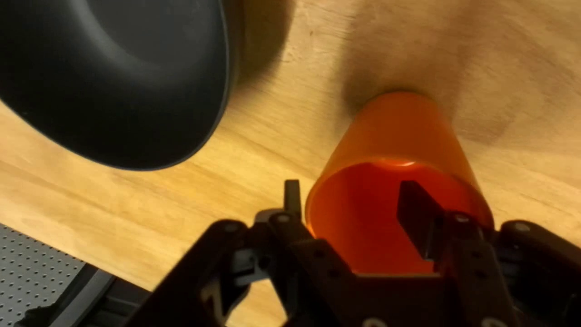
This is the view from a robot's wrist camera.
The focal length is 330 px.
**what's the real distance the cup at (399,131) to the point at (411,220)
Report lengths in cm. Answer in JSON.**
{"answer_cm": 4}

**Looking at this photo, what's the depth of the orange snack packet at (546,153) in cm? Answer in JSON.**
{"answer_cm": null}

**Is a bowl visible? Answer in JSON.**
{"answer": true}

